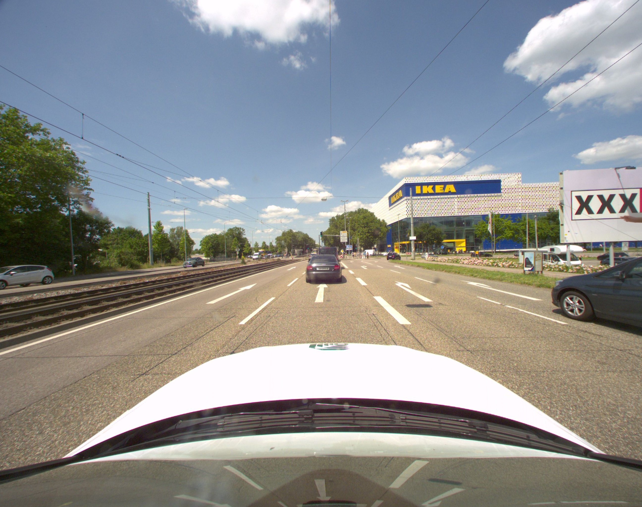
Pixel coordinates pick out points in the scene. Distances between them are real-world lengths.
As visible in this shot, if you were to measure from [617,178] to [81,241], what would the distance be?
45741 mm

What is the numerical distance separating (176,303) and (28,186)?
26.9 m

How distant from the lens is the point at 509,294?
326 inches

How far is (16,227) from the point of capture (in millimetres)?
20680

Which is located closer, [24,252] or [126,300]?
[126,300]

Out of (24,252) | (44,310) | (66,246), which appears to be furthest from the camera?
(66,246)

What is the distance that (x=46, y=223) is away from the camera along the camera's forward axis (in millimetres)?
22849

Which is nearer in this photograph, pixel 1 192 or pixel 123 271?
pixel 1 192

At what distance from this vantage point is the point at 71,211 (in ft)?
79.6

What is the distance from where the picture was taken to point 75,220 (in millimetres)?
26415

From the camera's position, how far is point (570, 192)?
14.1 m

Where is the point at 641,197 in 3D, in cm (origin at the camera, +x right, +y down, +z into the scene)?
(1832, -312, 1394)

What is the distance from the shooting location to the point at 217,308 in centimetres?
681

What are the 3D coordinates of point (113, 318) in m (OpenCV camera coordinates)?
(-5.19, 1.62, 5.88)

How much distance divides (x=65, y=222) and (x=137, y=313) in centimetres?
3130

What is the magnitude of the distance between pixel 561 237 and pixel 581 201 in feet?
7.55

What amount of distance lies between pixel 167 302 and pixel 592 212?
2213 centimetres

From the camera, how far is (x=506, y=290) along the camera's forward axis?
895 cm

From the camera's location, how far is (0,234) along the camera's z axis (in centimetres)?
1948

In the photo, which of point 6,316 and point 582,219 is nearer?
point 6,316

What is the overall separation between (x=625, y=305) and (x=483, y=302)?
2828mm

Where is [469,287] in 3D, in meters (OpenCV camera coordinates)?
(5.85, 1.43, 9.74)

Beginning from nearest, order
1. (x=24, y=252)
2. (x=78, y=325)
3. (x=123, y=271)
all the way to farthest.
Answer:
1. (x=78, y=325)
2. (x=24, y=252)
3. (x=123, y=271)
